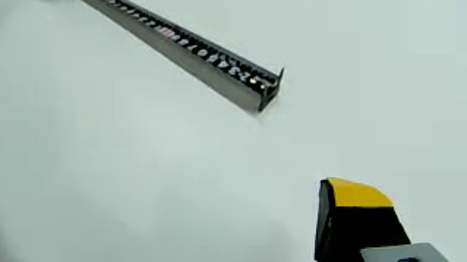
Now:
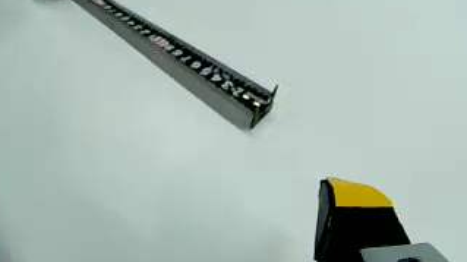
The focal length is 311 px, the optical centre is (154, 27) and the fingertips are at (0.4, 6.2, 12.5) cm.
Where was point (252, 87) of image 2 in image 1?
[259, 71]
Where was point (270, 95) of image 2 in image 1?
[276, 79]
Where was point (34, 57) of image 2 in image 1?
[40, 52]
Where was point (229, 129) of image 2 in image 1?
[236, 114]
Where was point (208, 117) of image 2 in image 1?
[214, 103]
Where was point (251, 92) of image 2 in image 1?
[258, 77]
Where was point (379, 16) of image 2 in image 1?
[379, 5]
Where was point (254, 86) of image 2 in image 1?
[261, 70]
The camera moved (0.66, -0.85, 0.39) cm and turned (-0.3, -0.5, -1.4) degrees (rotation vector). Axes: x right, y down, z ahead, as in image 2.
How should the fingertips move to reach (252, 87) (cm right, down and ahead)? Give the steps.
In image 1: (259, 71)
Lens distortion: small
Corrected for the turn = (259, 71) rotated by (0.3, 0.5, 1.4) degrees = (261, 72)
Disparity in y = 72 - 87 = -15 px
Pixels from centre = 72 - 27 = 45 px
Depth = (focal length * move down - pixels from centre * move ahead) / disparity = (311 * (-0.85) - 45 * 0.39) / (-15) = (-264.35 - 17.55) / (-15) = -281.9 / (-15) = 18.8 cm
Right of the camera ≈ 6.2 cm
Down from the camera ≈ 3.8 cm
From the fingertips = (right, down, depth) - fingertips = (6.2, 3.8, 18.8) - (0.4, 6.2, 12.5) = (5.8, -2.4, 6.3) cm
Between the fingers? no
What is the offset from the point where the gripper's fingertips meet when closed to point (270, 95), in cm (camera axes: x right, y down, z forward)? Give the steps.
In image 1: (276, 79)
Lens distortion: too large to triangulate
Depth ≈ 18.4 cm
Right of the camera ≈ 7.3 cm
Down from the camera ≈ 4.3 cm
From the fingertips = (right, down, depth) - fingertips = (7.3, 4.3, 18.4) - (0.4, 6.2, 12.5) = (6.9, -1.9, 5.9) cm
Between the fingers? no
